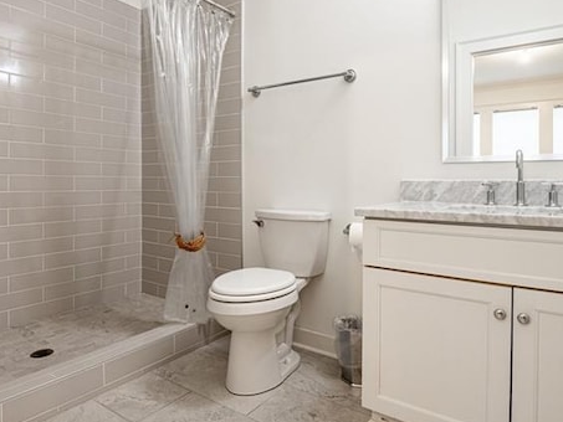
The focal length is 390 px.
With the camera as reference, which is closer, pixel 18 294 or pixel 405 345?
pixel 405 345

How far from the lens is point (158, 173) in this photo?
279cm

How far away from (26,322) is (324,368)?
1.73 metres

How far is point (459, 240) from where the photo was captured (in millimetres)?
1305

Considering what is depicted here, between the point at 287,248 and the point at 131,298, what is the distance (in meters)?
1.40

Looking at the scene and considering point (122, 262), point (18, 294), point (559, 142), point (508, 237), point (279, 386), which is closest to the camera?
point (508, 237)

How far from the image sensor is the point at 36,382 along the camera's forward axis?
152 cm

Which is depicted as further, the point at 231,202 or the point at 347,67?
the point at 231,202

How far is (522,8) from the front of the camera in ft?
5.33

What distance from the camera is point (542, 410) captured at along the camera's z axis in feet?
3.99

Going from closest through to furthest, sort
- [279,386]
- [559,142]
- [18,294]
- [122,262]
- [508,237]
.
[508,237], [559,142], [279,386], [18,294], [122,262]

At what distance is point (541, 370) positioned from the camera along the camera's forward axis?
1.21 metres

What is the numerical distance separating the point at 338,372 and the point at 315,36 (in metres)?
1.74

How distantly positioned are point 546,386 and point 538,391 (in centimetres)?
3

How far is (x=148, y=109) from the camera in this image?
285cm

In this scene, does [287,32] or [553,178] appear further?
[287,32]

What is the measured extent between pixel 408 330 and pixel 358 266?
665mm

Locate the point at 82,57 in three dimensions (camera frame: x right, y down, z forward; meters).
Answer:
(-1.32, -1.02, 2.46)

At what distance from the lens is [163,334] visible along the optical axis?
2.03m

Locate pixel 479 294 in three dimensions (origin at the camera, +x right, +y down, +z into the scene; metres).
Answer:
(0.60, 0.25, 1.28)

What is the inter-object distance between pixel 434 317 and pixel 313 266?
79 centimetres

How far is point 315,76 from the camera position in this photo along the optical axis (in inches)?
82.3

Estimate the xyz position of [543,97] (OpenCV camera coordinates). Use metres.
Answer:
(1.04, -0.46, 1.61)
